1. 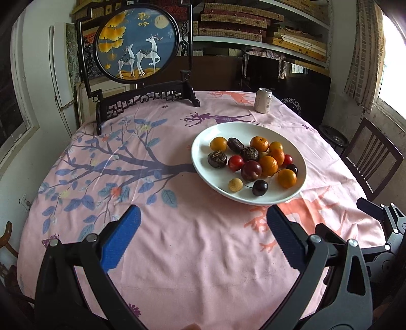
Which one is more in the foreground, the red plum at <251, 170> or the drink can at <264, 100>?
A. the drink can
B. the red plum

B

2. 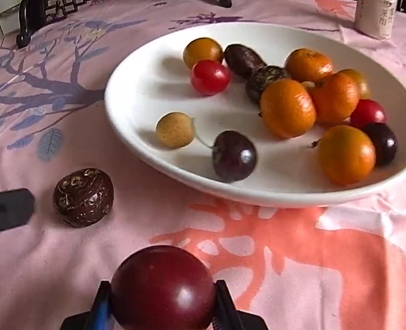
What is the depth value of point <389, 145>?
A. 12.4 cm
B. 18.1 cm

B

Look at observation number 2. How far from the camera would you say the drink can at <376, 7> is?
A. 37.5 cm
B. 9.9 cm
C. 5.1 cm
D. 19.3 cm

A

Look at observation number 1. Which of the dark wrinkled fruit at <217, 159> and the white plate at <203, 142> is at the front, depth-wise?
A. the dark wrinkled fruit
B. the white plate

A

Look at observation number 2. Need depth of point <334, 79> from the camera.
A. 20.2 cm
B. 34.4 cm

A

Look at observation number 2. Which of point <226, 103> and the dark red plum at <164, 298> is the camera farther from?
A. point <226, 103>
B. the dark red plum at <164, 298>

A

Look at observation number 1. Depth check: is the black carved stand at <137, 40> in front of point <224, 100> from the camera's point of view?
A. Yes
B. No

A

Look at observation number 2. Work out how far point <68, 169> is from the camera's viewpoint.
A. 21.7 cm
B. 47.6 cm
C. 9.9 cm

A

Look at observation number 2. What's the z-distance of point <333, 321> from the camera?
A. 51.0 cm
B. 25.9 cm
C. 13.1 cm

C

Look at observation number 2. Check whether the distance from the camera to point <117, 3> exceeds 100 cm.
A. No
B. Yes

A

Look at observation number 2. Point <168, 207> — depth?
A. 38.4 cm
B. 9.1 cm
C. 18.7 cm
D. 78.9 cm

C

